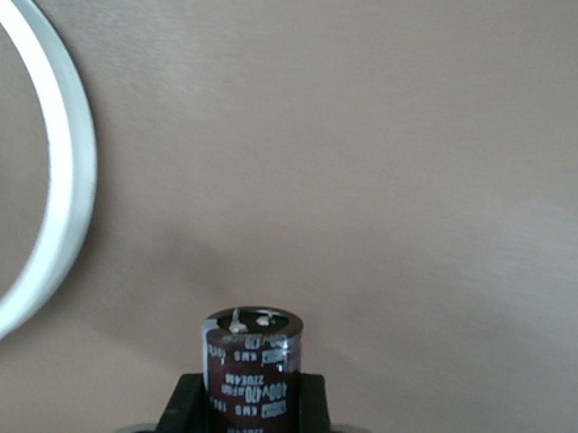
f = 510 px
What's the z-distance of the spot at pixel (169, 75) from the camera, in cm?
18.8cm
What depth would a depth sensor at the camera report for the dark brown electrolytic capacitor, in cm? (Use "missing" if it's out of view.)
13.7cm
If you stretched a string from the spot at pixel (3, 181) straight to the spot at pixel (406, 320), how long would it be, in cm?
16.6cm
